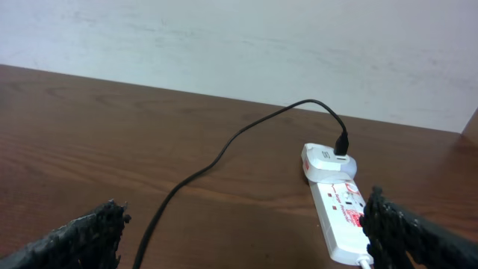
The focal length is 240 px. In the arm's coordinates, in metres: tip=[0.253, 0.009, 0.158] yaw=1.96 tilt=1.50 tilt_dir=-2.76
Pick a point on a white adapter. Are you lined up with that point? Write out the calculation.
White adapter: pixel (329, 169)
Going straight down, the gripper lands: below the image
Offset right in the image: about 0.137 m
Offset up in the image: about 0.199 m
Image right, in the arm's axes = (cos(yaw), sin(yaw)) = (cos(1.96), sin(1.96)) = (-0.379, 0.925)
Image up, in the arm's axes = (-sin(yaw), cos(yaw)) = (-0.925, -0.379)
Move = offset right * image right + offset up * image up = 0.137 * (-0.379, 0.925) + 0.199 * (-0.925, -0.379) = (-0.236, 0.051) m
Target = tip + move = (0.253, 0.009) + (-0.236, 0.051) = (0.017, 0.060) m
Length of the move = sqrt((-0.236)^2 + 0.051^2) = 0.241 m
Lined up (within 0.02 m)? 0.241 >= 0.02, so no
